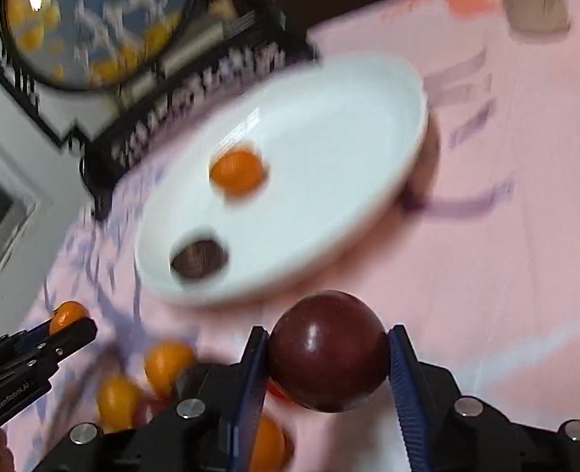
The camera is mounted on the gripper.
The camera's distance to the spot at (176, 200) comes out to 348 millimetres.
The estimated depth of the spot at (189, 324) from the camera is 254 millimetres.
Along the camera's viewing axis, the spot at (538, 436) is 63 millimetres out.
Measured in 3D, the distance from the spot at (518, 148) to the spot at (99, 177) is 552 millimetres.
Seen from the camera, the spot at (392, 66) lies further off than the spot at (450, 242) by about 82 millimetres.
